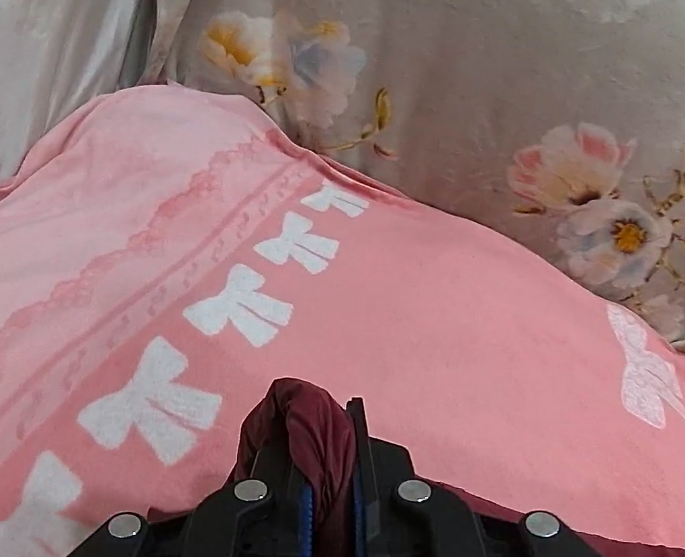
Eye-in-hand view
[request] Can you tell how much farther the camera is from the spot at 620,197 than from the spot at 33,136?
[reply] Approximately 11.1 cm.
[request] Based on this photo, what's the distance between the spot at 620,197 and the spot at 132,284?
[reply] Approximately 70.6 cm.
[request] What's the distance from my viewpoint to the spot at 589,403?
[reply] Approximately 46.3 cm.
[request] Let me know the depth of the spot at 132,284.
[reply] Approximately 39.2 cm.
[request] So how much further back is the spot at 364,269 than the spot at 193,458, then?
[reply] Approximately 27.1 cm.
[request] What's the depth of the spot at 334,532 in this frame?
[reply] Approximately 7.9 cm.
[request] Estimate, in the real 3D scene, the distance from the spot at 364,269 to the spot at 334,532.
[reply] Approximately 46.5 cm.
[request] In three-dimensional space, how far apart are the spot at 589,403 and the spot at 33,136?
[reply] Approximately 85.8 cm.
